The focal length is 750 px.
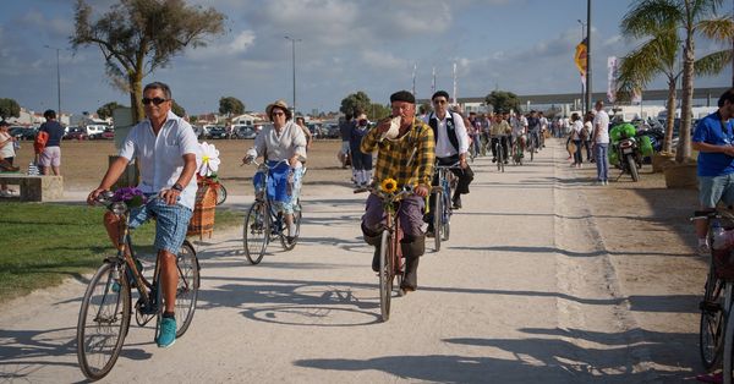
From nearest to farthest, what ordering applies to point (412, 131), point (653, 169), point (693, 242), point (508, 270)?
point (412, 131) < point (508, 270) < point (693, 242) < point (653, 169)

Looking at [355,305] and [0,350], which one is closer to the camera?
[0,350]

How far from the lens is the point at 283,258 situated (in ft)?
30.4

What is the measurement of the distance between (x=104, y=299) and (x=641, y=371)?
3.58 m

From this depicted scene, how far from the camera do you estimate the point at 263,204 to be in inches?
356

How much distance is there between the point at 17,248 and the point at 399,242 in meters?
5.69

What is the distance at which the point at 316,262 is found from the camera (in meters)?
8.95

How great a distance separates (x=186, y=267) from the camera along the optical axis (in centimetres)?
600

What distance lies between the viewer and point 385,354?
212 inches

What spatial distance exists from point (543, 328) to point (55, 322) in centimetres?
401

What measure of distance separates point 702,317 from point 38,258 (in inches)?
283

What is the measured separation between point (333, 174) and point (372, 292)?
56.5 ft

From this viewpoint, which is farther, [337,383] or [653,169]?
[653,169]

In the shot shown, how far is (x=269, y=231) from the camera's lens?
9.14 meters

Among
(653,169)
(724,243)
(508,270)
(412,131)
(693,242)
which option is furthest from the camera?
(653,169)

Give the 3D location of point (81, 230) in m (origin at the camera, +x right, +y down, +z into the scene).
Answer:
(-4.32, 0.58, 11.38)

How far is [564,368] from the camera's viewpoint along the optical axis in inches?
199

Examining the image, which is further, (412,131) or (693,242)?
(693,242)

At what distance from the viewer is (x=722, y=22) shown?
19.1 metres

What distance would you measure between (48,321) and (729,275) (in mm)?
5217

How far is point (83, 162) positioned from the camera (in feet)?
111

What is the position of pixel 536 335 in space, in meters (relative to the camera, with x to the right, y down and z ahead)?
(1.30, 1.11, 5.80)

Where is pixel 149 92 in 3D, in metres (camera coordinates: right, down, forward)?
(-1.59, -0.73, 5.52)
